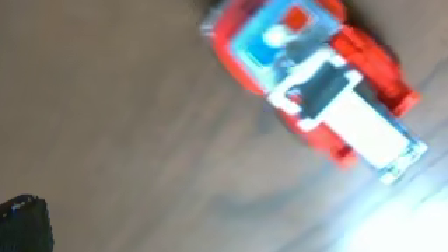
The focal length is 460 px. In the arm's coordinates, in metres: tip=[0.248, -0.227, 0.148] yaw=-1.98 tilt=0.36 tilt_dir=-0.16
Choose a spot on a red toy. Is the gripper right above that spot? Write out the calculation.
Red toy: pixel (298, 58)
Spot straight below the gripper: (287, 109)
Error right in the image ≈ 0.007 m
Error up in the image ≈ 0.032 m
Image right, in the arm's axes = (cos(yaw), sin(yaw)) = (cos(-1.98), sin(-1.98)) = (-0.398, -0.917)
Image up, in the arm's axes = (-sin(yaw), cos(yaw)) = (0.917, -0.398)
Move = error right · image right + error up · image up = 0.007 · (-0.398, -0.917) + 0.032 · (0.917, -0.398) = (0.027, -0.019) m
Target = tip + move = (0.248, -0.227) + (0.027, -0.019) = (0.275, -0.246) m
Length of the move = √(0.027² + (-0.019)²) = 0.033 m
Lined up (within 0.02 m)? 0.033 ≥ 0.02, so no
